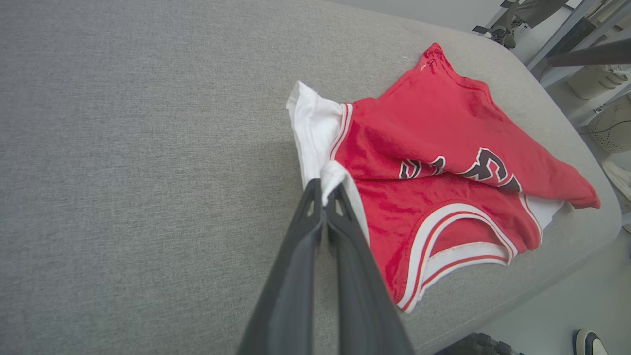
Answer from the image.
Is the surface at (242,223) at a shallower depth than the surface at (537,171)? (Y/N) Y.
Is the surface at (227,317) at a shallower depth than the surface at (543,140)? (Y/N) Y.
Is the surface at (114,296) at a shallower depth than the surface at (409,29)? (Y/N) Y.
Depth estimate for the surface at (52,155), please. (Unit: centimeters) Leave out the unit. 16.5
